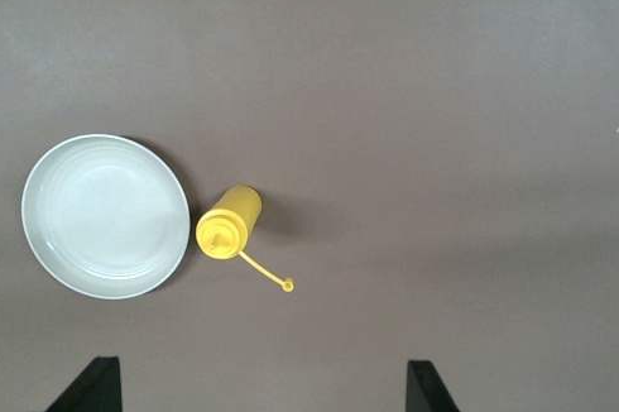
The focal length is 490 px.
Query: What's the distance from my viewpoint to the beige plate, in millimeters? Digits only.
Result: 588
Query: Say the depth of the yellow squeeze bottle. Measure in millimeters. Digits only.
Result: 430
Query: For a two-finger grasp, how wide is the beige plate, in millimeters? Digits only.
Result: 198
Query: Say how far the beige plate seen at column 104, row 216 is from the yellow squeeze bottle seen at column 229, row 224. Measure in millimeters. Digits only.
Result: 235
